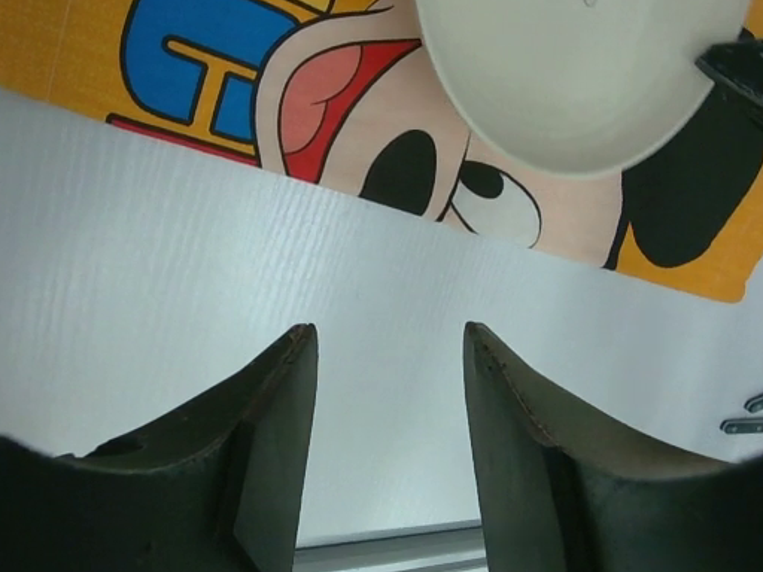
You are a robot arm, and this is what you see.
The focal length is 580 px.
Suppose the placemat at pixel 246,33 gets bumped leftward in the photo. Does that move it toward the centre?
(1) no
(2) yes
1
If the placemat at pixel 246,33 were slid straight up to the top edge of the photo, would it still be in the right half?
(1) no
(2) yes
1
